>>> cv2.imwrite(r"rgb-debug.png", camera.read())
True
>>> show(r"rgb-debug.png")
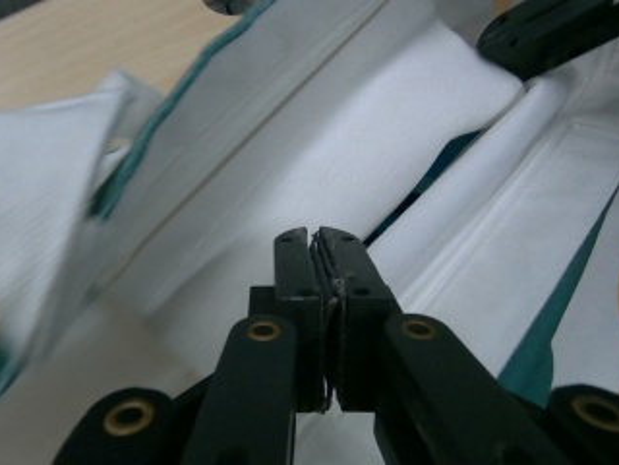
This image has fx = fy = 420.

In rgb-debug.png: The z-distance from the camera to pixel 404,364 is 2.5 inches.
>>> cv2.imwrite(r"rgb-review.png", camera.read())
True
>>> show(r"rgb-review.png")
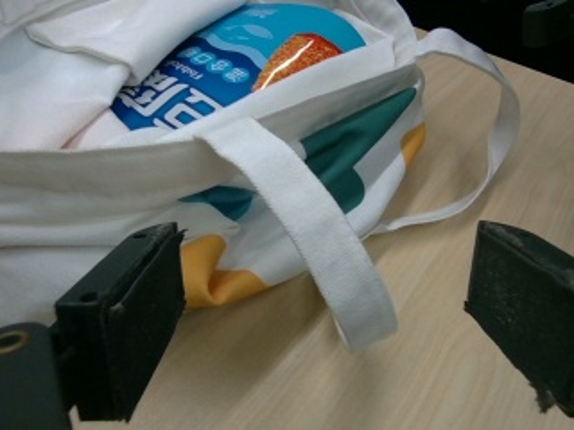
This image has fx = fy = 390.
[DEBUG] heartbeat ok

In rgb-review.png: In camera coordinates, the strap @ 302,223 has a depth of 5.5 inches.
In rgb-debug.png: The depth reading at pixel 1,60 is 11.2 inches.
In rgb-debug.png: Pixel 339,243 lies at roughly 4.3 inches from the camera.
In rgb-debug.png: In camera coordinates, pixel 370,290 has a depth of 3.2 inches.
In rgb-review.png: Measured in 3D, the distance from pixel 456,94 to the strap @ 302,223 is 14.2 inches.
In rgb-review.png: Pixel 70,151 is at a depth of 5.6 inches.
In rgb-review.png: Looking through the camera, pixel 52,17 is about 9.7 inches away.
